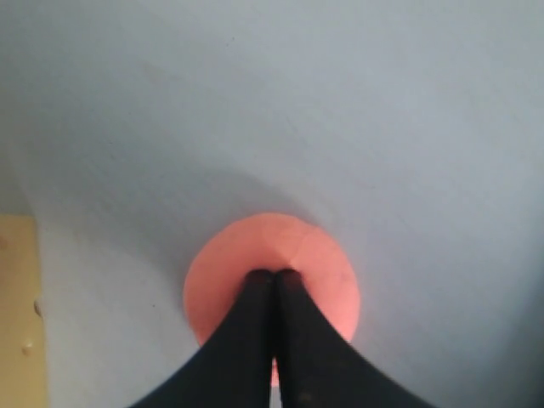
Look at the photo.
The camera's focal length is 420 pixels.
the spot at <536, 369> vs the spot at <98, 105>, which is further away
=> the spot at <98, 105>
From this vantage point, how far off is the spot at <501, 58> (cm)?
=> 12 cm
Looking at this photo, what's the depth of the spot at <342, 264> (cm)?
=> 12 cm
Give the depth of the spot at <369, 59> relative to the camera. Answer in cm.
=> 13 cm
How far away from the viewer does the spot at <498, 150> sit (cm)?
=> 12 cm
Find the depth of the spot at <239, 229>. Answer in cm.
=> 12 cm
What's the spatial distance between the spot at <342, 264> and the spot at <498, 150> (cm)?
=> 5 cm
